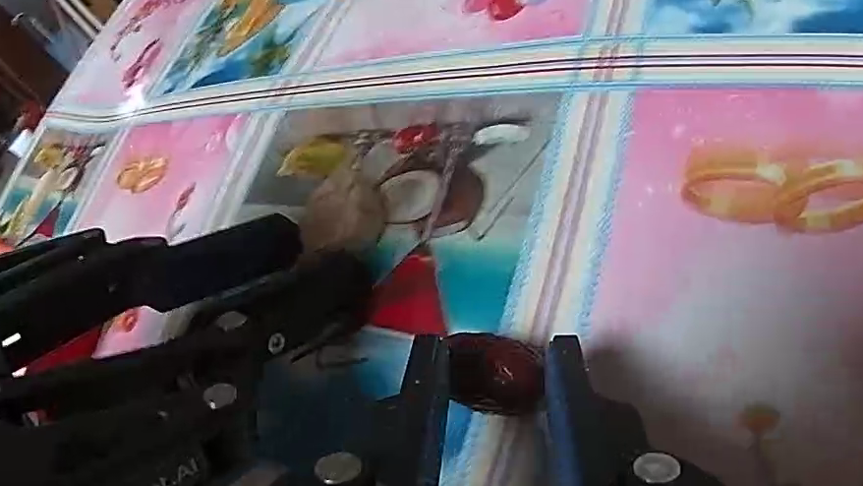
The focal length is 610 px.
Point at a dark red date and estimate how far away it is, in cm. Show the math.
Position in the image: (496, 367)
Endpoints: (495, 334), (495, 414)
Span in the image = 414 - 334 = 80 px
Actual span ≈ 1.8 cm
Depth = focal length * actual span / span in the image = 610 * 1.8 / 80 = 13.7 cm
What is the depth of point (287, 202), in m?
0.207
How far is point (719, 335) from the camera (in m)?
0.124
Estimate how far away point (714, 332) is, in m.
0.125
